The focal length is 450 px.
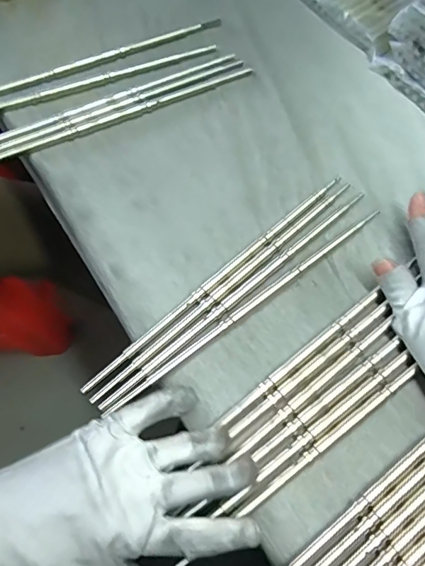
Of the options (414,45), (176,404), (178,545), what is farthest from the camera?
(414,45)

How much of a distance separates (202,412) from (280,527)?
8.6 cm

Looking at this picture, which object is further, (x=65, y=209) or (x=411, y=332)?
(x=65, y=209)

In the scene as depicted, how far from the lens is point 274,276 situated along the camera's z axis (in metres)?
0.345

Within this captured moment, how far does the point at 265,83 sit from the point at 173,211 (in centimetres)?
16.3

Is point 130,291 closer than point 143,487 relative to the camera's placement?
No

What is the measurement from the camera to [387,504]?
28.4cm

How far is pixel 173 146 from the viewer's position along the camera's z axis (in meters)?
0.392

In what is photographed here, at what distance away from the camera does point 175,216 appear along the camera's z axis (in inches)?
14.48

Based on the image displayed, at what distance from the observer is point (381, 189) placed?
37.9cm

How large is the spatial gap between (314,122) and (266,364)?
0.756ft

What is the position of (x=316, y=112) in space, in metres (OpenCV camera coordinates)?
(0.096, -0.158, 0.417)

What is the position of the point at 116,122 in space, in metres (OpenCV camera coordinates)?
(-0.086, -0.145, 0.405)

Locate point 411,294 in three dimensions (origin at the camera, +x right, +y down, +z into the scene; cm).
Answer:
(13.8, 0.8, 31.3)

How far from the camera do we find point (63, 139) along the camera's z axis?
0.397m

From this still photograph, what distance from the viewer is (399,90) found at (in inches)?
16.75

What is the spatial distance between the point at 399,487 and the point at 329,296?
136mm

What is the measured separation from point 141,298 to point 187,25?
0.301 m

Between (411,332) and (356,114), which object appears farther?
(356,114)

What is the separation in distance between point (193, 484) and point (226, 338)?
0.335 feet

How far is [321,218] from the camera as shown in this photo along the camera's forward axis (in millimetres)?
367

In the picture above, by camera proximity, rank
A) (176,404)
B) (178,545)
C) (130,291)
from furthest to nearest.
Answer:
(130,291) > (176,404) > (178,545)

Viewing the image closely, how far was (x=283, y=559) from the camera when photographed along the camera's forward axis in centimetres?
27.7
